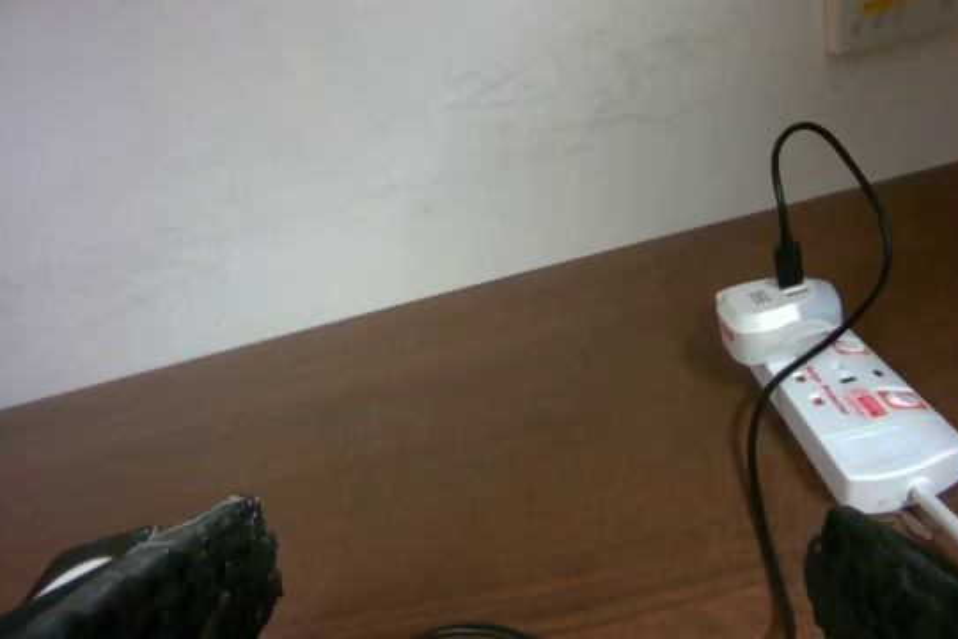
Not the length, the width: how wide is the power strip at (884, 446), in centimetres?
9 cm.

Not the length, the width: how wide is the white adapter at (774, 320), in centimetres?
7 cm.

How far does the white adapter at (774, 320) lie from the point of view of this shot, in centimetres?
35 cm.

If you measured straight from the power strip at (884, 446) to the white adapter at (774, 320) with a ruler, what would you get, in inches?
4 in.

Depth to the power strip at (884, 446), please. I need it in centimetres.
28 cm.

